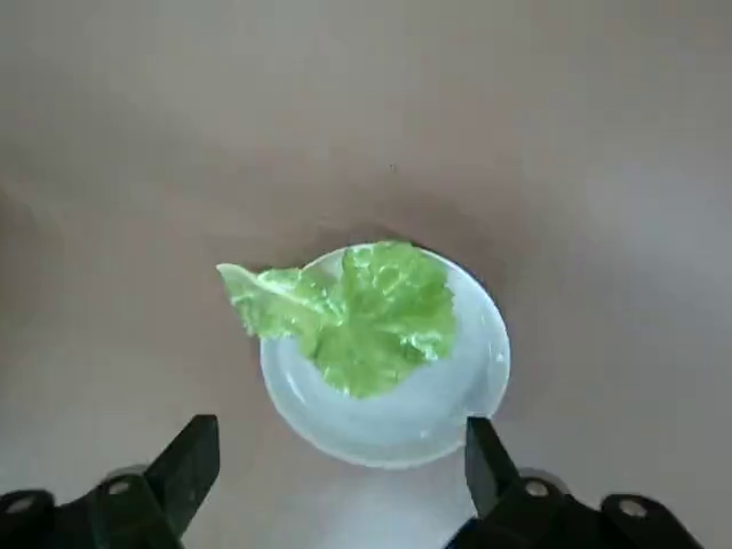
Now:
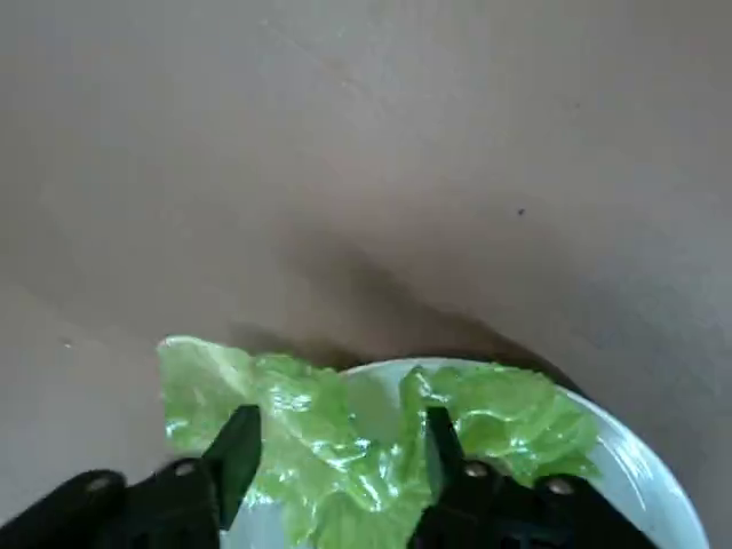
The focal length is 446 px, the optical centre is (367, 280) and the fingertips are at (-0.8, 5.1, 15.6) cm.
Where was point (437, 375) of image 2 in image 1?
[359, 254]
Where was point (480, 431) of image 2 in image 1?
[382, 275]
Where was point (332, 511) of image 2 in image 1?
[324, 340]
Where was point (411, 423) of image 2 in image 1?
[352, 284]
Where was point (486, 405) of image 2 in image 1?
[385, 263]
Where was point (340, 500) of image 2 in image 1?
[326, 332]
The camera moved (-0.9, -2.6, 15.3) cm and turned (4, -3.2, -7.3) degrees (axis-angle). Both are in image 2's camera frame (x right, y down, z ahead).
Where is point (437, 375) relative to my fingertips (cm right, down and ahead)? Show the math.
Match in image 1: (359, 254)
Lens distortion: small
Corrected for the turn = (359, 254) rotated by (-4, 3.2, 7.3) degrees = (385, 286)
Parallax in y = 286 − 375 = -89 px
Pixels from centre = 286 − 280 = 6 px
Depth = (focal length × move down − pixels from centre × move ahead) / parallax = (446 × (-2.6) − 6 × 15.3) / (-89) = (-1159.6 − 91.8) / (-89) = -1251.4 / (-89) = 14.1 cm
Right of the camera = (x − centre x) × depth / focal length = (437 − 367) × 14.1 / 446 = 2.2 cm
Down from the camera = (y − centre y) × depth / focal length = (375 − 280) × 14.1 / 446 = 3.0 cm
From the fingertips = (right, down, depth) − fingertips = (2.2, 3.0, 14.1) − (-0.8, 5.1, 15.6) = (3.0, -2.1, -1.5) cm
If I closed now, would that point be between the fingertips? no
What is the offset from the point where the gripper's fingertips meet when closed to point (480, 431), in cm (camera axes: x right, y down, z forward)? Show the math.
Match in image 1: (382, 275)
Lens distortion: small
Corrected for the turn = (382, 275) rotated by (-4, 3.2, 7.3) degrees = (406, 310)
Parallax in y = 310 − 431 = -121 px
Pixels from centre = 310 − 280 = 30 px
Depth = (focal length × move down − pixels from centre × move ahead) / parallax = (446 × (-2.6) − 30 × 15.3) / (-121) = (-1159.6 − 459) / (-121) = -1618.6 / (-121) = 13.4 cm
Right of the camera = (x − centre x) × depth / focal length = (480 − 367) × 13.4 / 446 = 3.4 cm
Down from the camera = (y − centre y) × depth / focal length = (431 − 280) × 13.4 / 446 = 4.5 cm
From the fingertips = (right, down, depth) − fingertips = (3.4, 4.5, 13.4) − (-0.8, 5.1, 15.6) = (4.2, -0.6, -2.2) cm
If I closed now, would that point be between the fingertips? maybe
